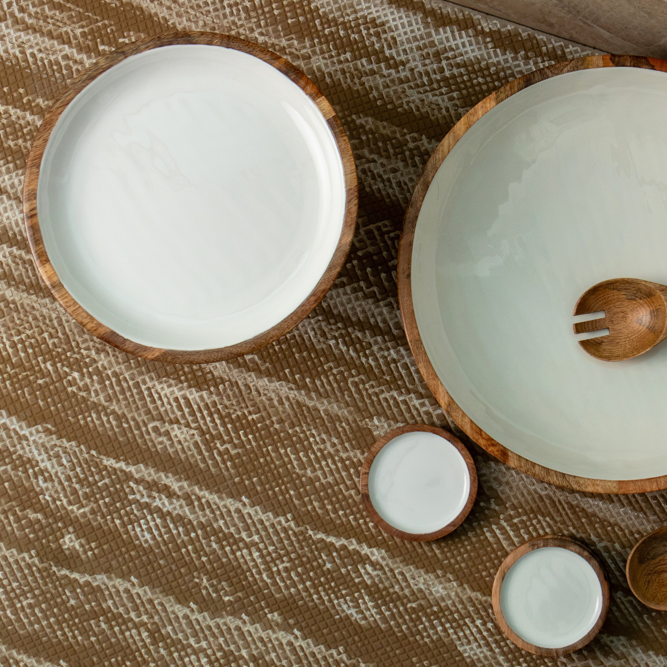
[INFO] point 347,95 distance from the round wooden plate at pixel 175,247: 24.6 cm.
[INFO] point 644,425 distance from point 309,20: 51.2 cm.
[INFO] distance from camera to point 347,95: 88.0 cm.
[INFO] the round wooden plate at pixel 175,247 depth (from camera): 77.5 cm.
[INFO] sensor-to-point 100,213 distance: 77.0 cm.
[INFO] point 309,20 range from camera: 87.8 cm.
